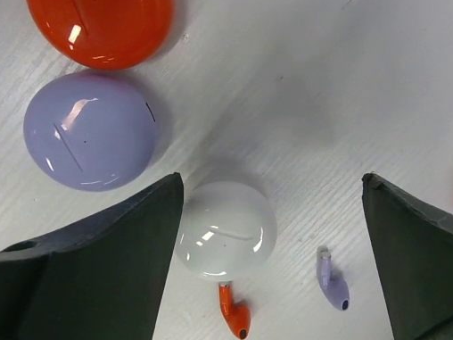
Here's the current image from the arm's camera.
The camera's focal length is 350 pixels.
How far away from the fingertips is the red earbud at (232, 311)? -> About 86 mm.
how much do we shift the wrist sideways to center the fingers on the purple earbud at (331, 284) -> Right: 31 mm.
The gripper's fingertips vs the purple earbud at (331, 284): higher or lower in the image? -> Higher.
